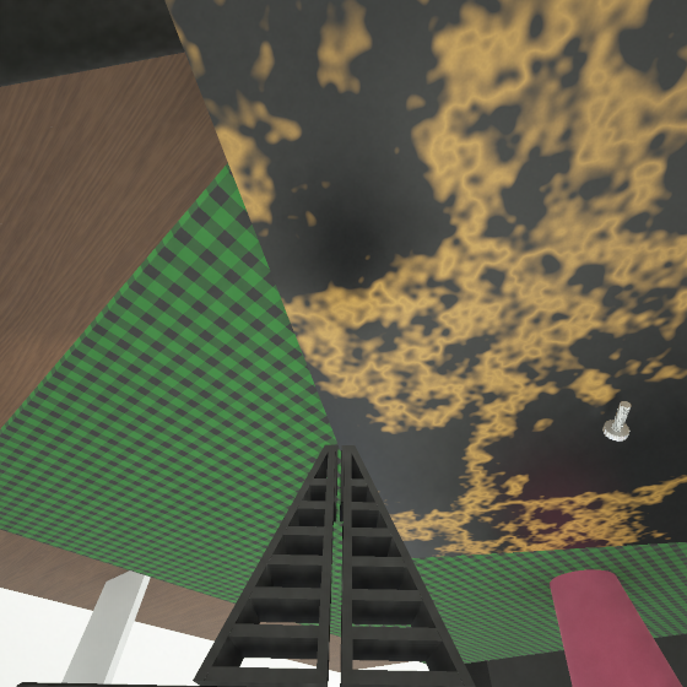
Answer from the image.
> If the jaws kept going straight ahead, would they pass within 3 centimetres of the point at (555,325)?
No.
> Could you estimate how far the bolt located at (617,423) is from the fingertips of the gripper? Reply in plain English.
12.9 centimetres from the fingertips.
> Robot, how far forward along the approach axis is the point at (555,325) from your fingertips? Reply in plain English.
Something like 4.0 centimetres.
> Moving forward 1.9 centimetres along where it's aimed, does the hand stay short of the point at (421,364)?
Yes.
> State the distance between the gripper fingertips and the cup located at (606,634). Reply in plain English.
The fingertips are 27.8 centimetres from the cup located at (606,634).
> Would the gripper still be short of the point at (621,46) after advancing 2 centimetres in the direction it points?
Yes.
